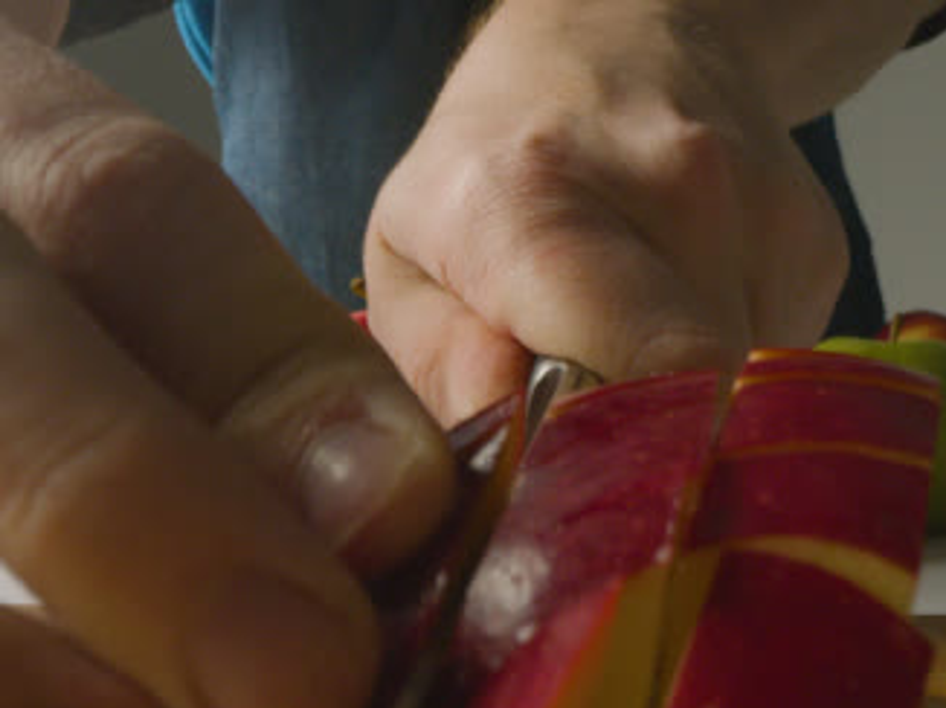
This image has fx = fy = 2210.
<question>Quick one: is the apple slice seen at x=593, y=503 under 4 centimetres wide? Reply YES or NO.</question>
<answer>YES.</answer>
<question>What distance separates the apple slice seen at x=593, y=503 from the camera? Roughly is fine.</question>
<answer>0.32 metres.</answer>
